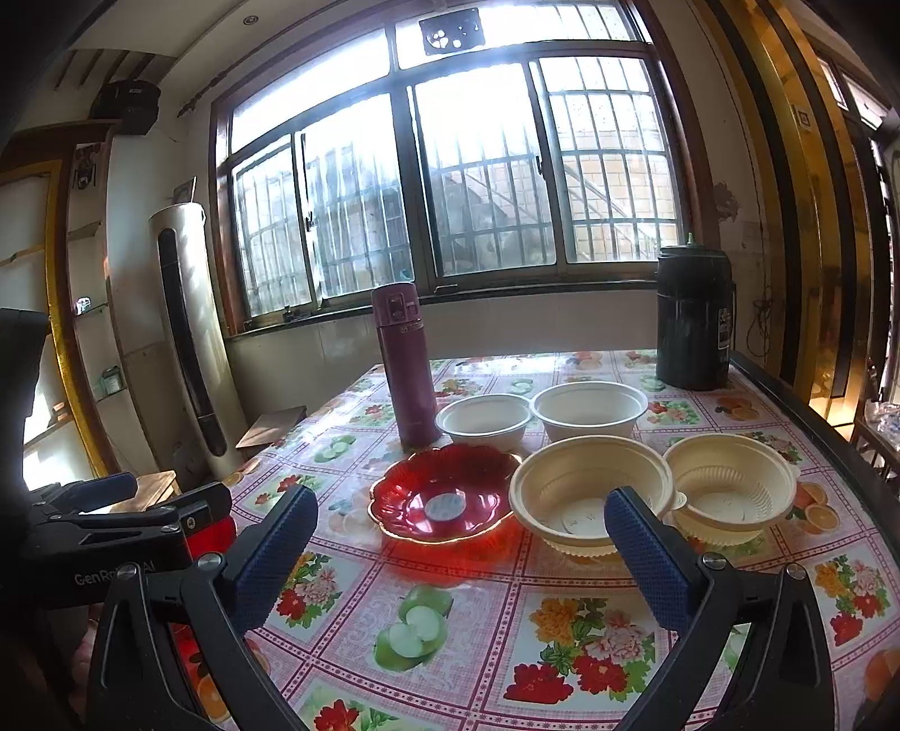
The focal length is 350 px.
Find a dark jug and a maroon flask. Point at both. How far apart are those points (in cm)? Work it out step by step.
Dark jug: pixel (695, 321), depth: about 47.4 cm
Maroon flask: pixel (405, 366), depth: about 45.3 cm
Difference across the image: about 47.2 cm
Depth difference = 47.4 - 45.3 = 2.1 cm
Straight-line distance = sqrt(difference across the image^2 + depth difference^2) = sqrt(47.2^2 + 2.1^2) = 47.2 cm
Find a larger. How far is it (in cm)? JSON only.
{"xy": [588, 408], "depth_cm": 46.6}
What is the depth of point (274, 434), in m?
1.302
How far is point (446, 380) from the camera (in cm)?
73.3
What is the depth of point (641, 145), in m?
1.181
